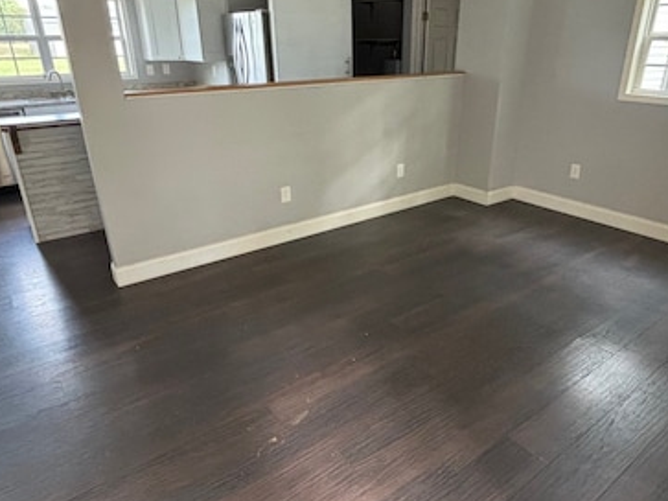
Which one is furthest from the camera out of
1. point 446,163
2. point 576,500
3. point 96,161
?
point 446,163

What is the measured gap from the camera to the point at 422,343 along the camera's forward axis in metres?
2.56

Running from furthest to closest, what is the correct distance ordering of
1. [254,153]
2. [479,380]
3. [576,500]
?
[254,153], [479,380], [576,500]

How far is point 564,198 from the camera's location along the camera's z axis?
438 cm

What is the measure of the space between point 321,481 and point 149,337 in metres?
1.38

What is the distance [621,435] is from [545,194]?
3040 millimetres

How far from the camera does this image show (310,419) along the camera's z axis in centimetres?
208

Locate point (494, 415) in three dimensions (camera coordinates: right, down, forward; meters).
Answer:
(0.70, 0.71, 2.05)

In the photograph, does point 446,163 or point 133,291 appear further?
point 446,163

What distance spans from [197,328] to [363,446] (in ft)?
4.18

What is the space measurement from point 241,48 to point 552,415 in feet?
15.5

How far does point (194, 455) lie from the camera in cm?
193

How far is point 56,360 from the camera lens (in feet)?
8.34

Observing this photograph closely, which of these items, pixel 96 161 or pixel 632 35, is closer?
pixel 96 161

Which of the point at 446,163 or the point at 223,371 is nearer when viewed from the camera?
the point at 223,371

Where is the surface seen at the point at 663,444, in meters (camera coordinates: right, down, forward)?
(1.33, 0.78, 1.87)

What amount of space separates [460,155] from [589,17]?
1.57 m

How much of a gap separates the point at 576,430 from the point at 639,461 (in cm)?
24

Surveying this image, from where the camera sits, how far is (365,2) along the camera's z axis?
648 cm

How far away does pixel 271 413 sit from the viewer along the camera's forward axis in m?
2.13

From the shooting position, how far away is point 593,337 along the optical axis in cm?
256

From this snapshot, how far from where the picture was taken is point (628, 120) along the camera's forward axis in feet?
12.4

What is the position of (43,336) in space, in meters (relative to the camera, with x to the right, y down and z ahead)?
(-1.61, 0.48, 2.76)
